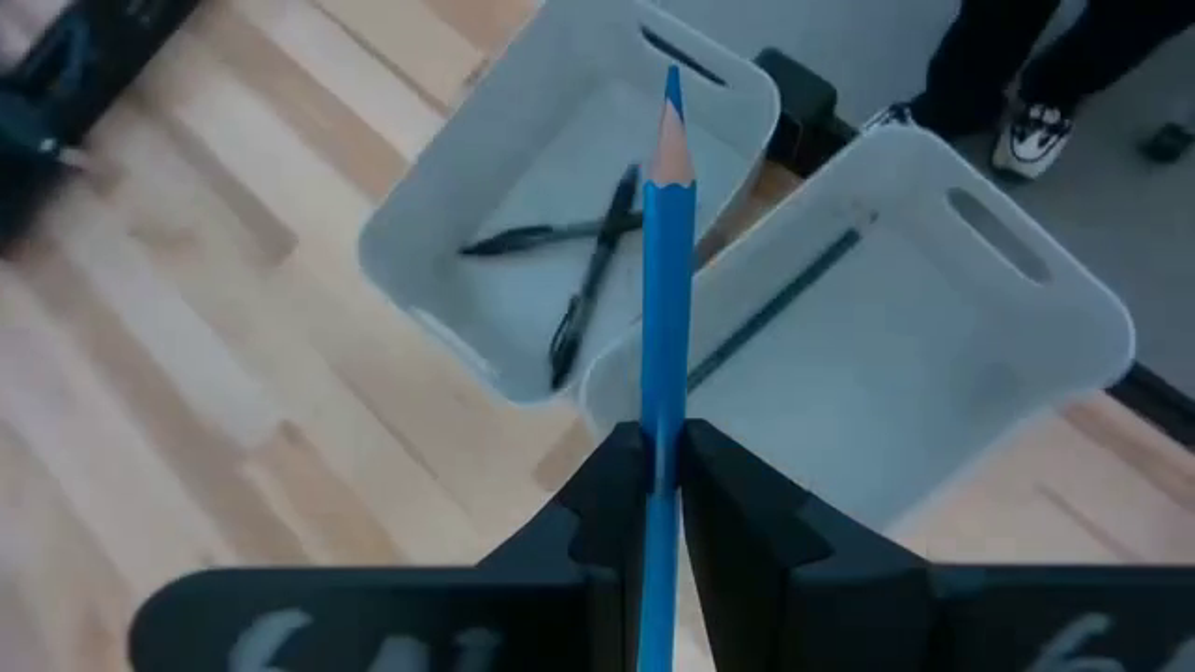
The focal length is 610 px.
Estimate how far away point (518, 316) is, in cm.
36.3
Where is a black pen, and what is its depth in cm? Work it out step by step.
Position in the image: (570, 333)
Edges: (551, 382), (636, 164)
Span in the image = √((636 − 551)² + (382 − 164)²) = 234 px
Physical span ≈ 13.9 cm
Distance = focal length × physical span / span in the image = 610 × 13.9 / 234 = 36.2 cm
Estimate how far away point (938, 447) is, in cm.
30.7
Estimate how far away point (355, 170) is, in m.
0.404
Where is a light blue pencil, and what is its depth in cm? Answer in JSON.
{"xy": [669, 193], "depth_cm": 8.3}
